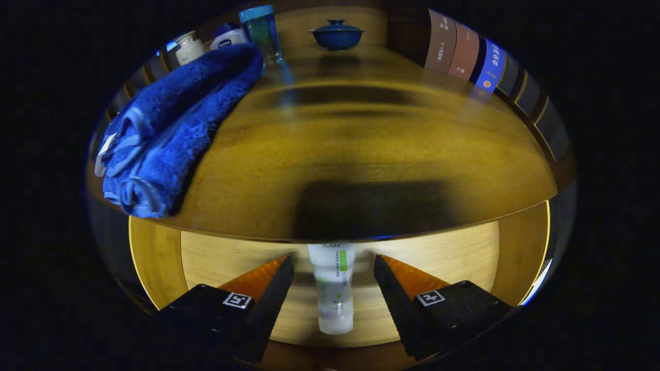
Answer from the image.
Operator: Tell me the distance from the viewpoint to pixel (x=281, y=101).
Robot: Approximately 9.3 cm.
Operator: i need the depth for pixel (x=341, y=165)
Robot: Approximately 7.0 cm.
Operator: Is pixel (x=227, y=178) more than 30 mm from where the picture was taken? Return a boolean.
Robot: True
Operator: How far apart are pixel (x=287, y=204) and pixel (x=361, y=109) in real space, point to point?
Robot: Approximately 7.0 cm.
